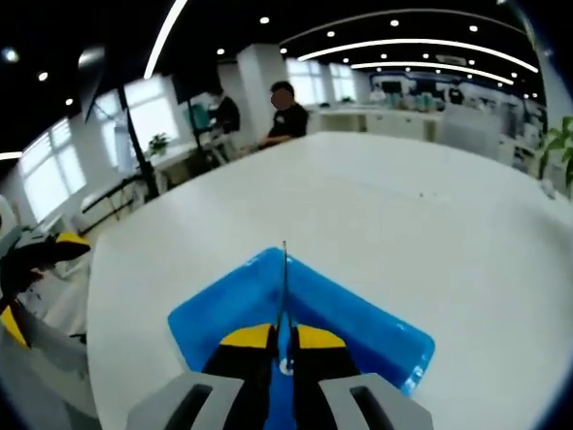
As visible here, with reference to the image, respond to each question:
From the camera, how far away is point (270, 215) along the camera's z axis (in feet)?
1.187

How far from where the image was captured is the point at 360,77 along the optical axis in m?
5.045

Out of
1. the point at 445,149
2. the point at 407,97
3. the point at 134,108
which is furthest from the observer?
the point at 407,97

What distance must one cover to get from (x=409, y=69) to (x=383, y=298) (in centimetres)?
588.4

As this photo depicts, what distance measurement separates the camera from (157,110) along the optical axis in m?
2.849

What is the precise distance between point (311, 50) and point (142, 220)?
523.6cm

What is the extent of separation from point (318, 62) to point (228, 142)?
161.49 inches

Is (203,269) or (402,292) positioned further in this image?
(203,269)

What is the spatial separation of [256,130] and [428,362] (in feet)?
13.285

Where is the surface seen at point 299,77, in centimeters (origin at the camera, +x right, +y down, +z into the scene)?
(33.3, -332.7, 414.4)

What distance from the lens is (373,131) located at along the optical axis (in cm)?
227.4

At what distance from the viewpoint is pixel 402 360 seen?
10.3 cm

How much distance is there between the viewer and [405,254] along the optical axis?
8.84 inches

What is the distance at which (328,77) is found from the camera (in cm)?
452.9

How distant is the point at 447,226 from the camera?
24.9cm

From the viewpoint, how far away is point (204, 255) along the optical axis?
0.961 feet

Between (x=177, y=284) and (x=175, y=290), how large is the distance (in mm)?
11

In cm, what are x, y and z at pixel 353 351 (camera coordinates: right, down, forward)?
(5.6, 11.2, 13.6)

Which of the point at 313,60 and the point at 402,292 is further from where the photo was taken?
the point at 313,60

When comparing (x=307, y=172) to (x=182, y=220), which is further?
(x=307, y=172)

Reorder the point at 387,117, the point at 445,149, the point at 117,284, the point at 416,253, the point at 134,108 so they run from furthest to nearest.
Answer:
the point at 134,108 → the point at 387,117 → the point at 445,149 → the point at 117,284 → the point at 416,253

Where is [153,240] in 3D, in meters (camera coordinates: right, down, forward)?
(-0.276, 0.050, 0.363)

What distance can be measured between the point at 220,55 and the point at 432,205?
455.2 cm
